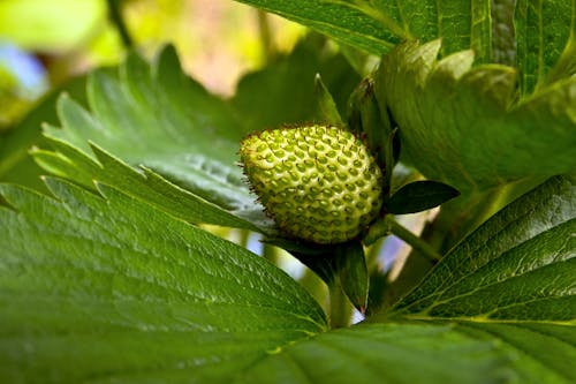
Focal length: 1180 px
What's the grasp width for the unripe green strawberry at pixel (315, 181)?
0.014 m
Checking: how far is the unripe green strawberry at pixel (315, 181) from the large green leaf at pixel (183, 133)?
0.072 m
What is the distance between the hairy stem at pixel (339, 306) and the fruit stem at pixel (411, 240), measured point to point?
0.013 m
